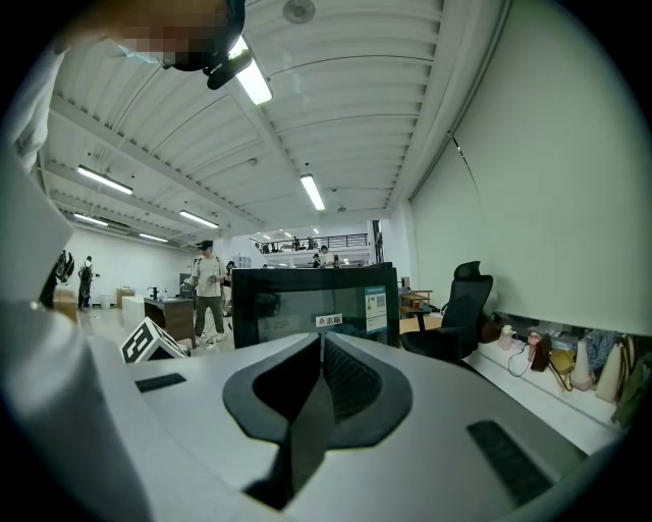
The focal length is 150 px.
Please report the distance between the lens and the office chair at (464, 306). Use a full sentence. The distance from the camera to the office chair at (464, 306) comes out to 106 cm.
Measure the straight-line distance from the fridge at (306, 306) to the surface at (359, 132). Use a full sentence. distance from the fridge at (306, 306) to the surface at (359, 132) is roughly 229 cm
camera to the surface at (295, 279) longer than camera to the surface at (436, 225)? Return a boolean. False
Is the fridge at (306, 306) nearer the camera than the surface at (250, 136), or is it the reverse? Use a full sentence. Looking at the fridge at (306, 306) and the surface at (250, 136), what sits nearer the lens is the fridge at (306, 306).
